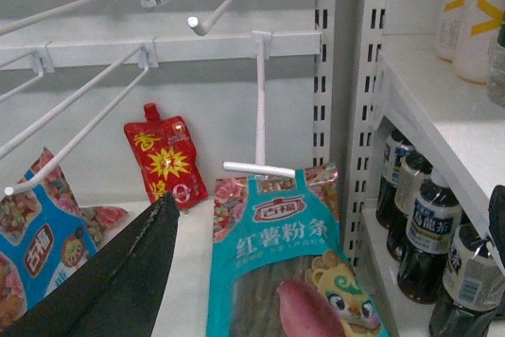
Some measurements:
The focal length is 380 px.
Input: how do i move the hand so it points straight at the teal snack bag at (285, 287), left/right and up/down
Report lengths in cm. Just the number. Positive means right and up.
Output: [-2.2, -29.6]
